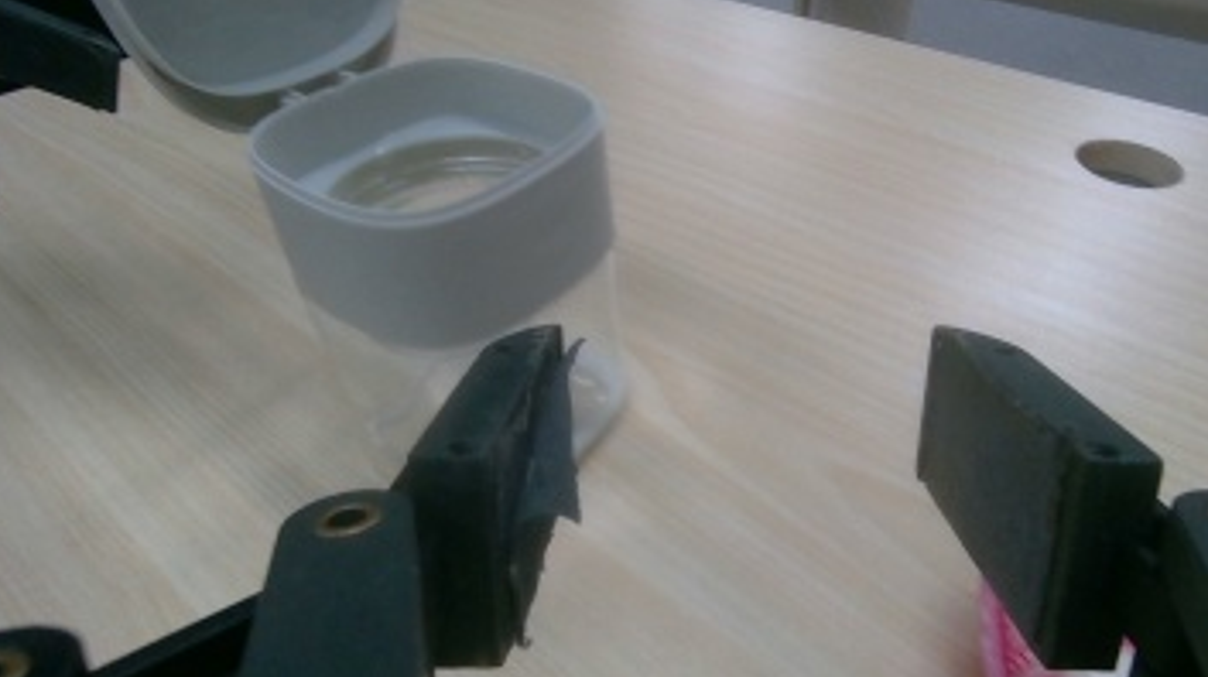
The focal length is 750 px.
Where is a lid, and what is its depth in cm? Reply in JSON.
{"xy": [248, 1], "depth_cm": 18.2}
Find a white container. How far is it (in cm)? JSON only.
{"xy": [429, 162], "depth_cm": 21.1}
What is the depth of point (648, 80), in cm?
45.3
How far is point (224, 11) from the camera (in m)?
0.178
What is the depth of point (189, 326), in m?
0.288
